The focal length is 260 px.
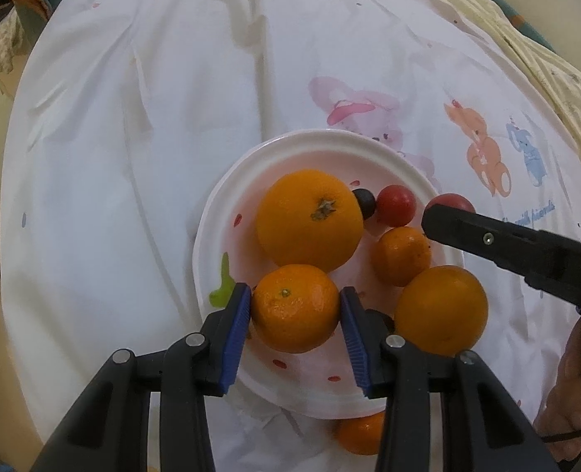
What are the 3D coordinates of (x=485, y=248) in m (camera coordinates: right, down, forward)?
(0.085, 0.006, 0.088)

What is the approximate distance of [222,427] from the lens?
4.67 inches

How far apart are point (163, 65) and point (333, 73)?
0.166 metres

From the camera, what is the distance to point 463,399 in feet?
0.156

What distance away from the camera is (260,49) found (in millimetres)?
189

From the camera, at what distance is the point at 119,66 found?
0.158 metres

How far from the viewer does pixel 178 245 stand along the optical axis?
0.463ft

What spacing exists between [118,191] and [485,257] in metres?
0.209

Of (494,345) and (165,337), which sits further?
(494,345)

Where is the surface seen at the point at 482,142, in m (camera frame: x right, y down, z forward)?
(0.241, -0.115, 0.239)

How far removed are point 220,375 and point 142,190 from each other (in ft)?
0.421

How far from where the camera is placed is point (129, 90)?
0.155 meters

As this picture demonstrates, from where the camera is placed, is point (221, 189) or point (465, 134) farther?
point (465, 134)

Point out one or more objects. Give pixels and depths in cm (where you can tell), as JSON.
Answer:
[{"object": "small mandarin", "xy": [402, 254], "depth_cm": 15.6}, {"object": "dark grape", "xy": [365, 201]}, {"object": "red tomato", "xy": [396, 204], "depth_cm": 16.4}, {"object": "white plate", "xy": [218, 211], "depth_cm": 14.6}]

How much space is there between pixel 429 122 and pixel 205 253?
250mm

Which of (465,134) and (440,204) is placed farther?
(465,134)

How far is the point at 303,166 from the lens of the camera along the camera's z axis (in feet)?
0.580

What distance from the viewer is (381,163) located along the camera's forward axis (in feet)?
0.617
